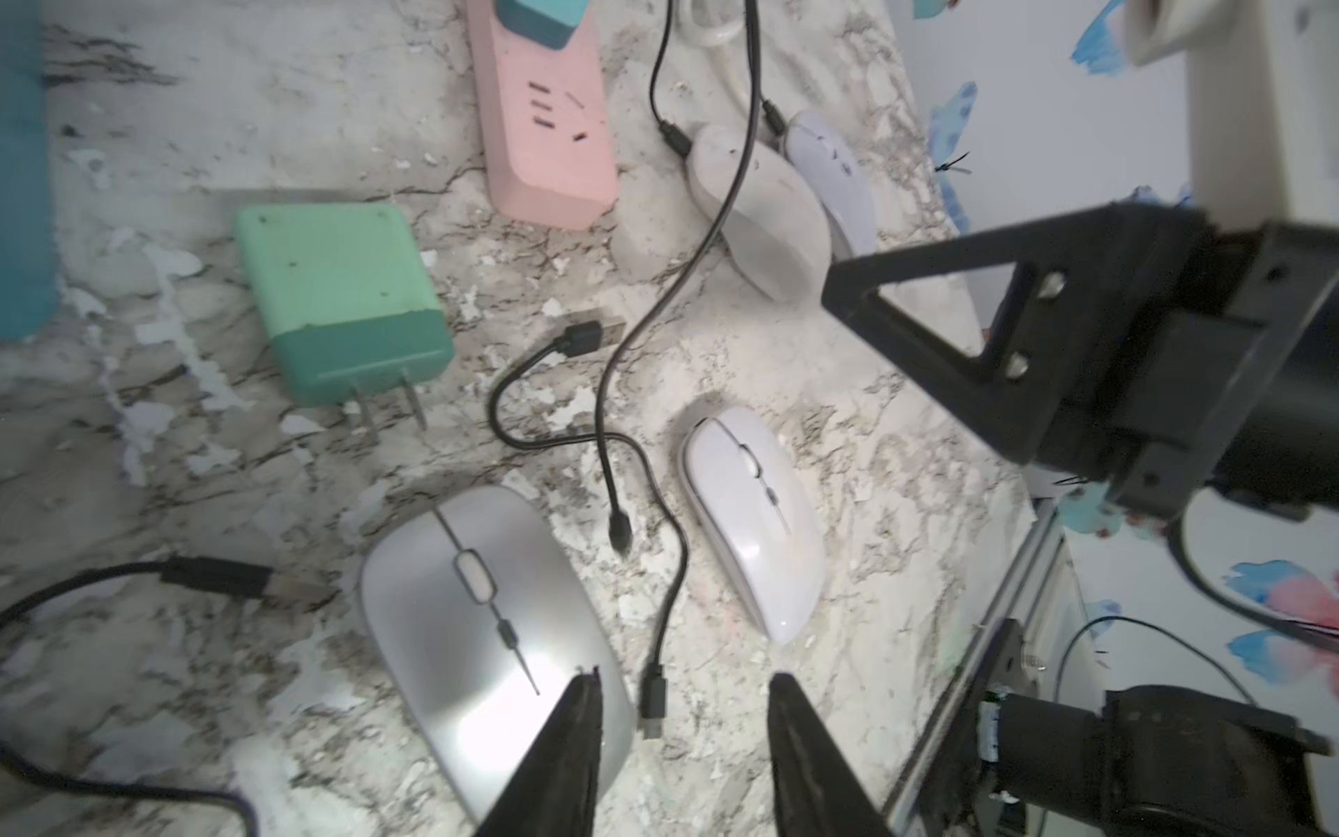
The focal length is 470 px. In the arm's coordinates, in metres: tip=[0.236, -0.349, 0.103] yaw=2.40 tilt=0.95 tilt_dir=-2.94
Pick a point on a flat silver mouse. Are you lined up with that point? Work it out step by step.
Flat silver mouse: at (492, 637)
Where the gripper would land if lowered straight down: (541, 645)
Offset right in the image ≈ -0.014 m
Offset up in the image ≈ 0.003 m
Image right, in the arm's axes = (cos(yaw), sin(yaw)) = (cos(2.40), sin(2.40)) = (-0.737, 0.675)
Image up, in the arm's axes = (-sin(yaw), cos(yaw)) = (-0.675, -0.737)
Move = offset right × image right + offset up × image up = -0.014 × (-0.737, 0.675) + 0.003 × (-0.675, -0.737) = (0.008, -0.012) m
Goal = tip + move = (0.236, -0.349) + (0.008, -0.012) = (0.244, -0.361) m
Length of the move = √(0.008² + (-0.012)²) = 0.014 m
Lined up (within 0.02 m)? 0.014 < 0.02, so yes
